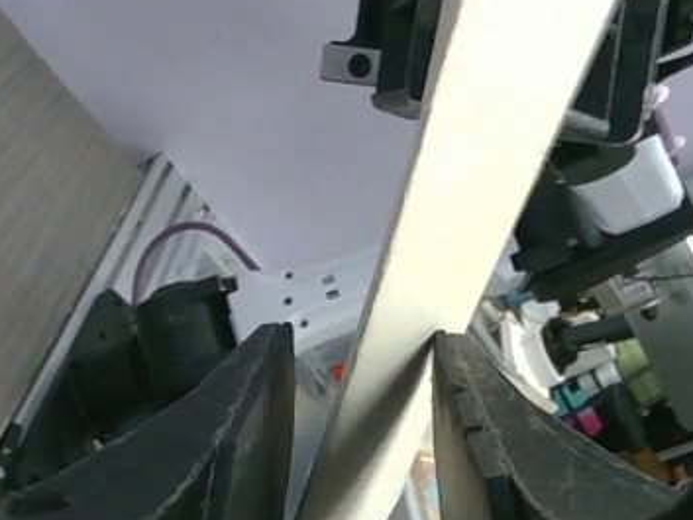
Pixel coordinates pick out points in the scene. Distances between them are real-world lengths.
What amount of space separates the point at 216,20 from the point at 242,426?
71.7 centimetres

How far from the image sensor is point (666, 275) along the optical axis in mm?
1091

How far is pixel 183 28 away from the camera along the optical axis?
77.0cm

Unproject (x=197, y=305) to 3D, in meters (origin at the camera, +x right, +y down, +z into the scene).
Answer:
(-0.097, 0.029, 0.557)

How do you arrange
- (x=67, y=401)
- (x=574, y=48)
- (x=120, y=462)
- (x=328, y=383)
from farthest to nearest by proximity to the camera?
(x=328, y=383), (x=67, y=401), (x=574, y=48), (x=120, y=462)

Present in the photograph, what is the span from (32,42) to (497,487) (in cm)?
79.0

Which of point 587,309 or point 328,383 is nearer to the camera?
point 328,383

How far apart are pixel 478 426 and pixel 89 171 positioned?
0.71 meters

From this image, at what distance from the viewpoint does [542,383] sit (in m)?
1.49

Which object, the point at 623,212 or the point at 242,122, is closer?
the point at 623,212

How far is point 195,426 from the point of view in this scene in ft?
0.31

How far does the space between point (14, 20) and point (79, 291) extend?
26.7 cm

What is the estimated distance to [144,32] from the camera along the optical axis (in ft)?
2.54

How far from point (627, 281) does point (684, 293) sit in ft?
0.24

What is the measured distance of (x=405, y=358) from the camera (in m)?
0.14

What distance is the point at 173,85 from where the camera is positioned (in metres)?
0.80

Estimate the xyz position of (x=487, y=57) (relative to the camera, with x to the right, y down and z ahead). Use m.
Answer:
(0.018, -0.025, 0.104)

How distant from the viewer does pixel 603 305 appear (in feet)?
3.63

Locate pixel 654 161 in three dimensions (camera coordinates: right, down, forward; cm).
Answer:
(16.8, -5.3, 45.4)

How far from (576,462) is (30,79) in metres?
0.74

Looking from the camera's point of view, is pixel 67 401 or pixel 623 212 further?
pixel 67 401

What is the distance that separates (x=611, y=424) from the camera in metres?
4.12

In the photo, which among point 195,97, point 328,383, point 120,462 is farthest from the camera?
point 328,383
